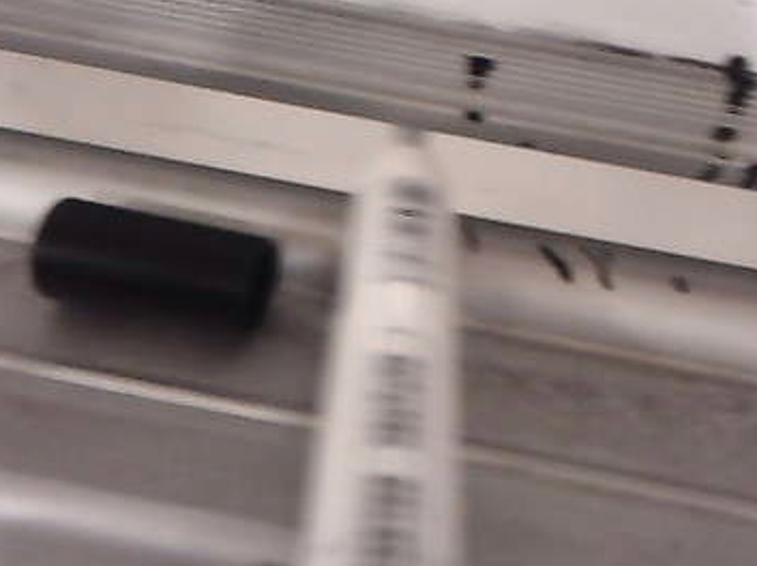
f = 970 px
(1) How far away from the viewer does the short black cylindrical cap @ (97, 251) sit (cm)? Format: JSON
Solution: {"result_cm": 13.8}
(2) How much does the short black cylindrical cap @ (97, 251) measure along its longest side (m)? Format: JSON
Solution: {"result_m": 0.033}
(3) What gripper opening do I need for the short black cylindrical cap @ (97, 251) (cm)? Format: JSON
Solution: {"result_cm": 1.3}
